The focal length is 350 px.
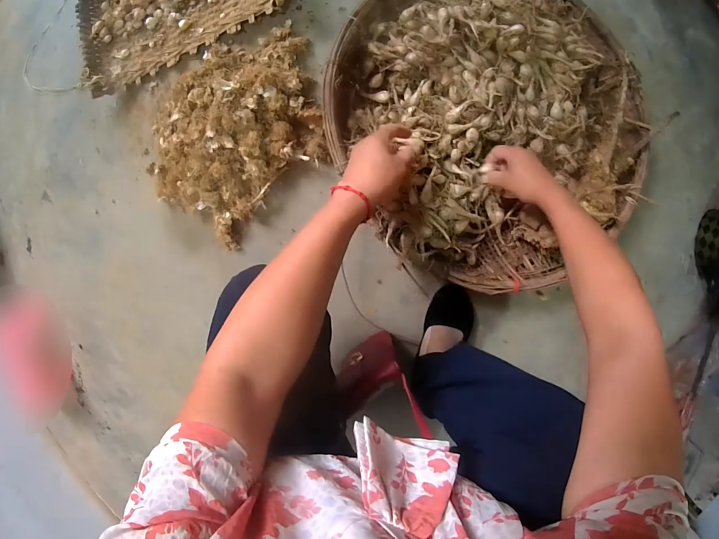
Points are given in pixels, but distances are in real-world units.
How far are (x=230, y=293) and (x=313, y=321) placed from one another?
0.404ft

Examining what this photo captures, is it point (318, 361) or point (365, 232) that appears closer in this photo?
point (318, 361)

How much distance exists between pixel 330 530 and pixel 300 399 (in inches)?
10.16

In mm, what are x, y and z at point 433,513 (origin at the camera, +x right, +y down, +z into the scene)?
(49, 173, 196)

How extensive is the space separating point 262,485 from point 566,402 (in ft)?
0.893

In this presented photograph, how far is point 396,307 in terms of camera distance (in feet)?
1.976

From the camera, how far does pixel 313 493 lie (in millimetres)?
216

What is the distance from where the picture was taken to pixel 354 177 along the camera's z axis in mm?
355

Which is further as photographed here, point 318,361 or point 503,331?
point 503,331

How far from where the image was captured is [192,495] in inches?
6.49

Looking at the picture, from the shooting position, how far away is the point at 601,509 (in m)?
0.138

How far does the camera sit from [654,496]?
115 millimetres

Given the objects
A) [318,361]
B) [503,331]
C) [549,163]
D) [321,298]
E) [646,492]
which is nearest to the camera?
[646,492]

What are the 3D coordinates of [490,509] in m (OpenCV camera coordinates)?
(0.094, 0.179, 0.198)

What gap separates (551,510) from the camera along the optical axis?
0.591 feet

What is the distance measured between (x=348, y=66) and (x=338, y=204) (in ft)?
1.034

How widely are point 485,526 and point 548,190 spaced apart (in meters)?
0.368

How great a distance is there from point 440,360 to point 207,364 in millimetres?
378

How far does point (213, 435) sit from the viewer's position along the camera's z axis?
8.26 inches

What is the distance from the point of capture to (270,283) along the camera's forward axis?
0.303 m

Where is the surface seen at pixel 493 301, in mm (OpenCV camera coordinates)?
(248, 60, 607)

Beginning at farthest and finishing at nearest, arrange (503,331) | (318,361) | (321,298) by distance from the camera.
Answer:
(503,331) → (318,361) → (321,298)
